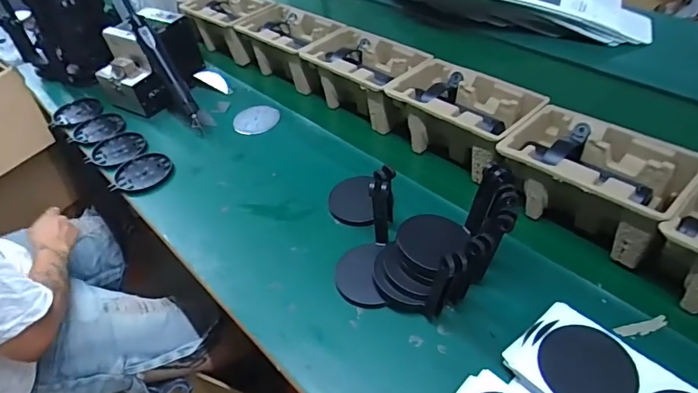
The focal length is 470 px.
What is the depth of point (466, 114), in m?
0.734
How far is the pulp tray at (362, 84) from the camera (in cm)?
91.4
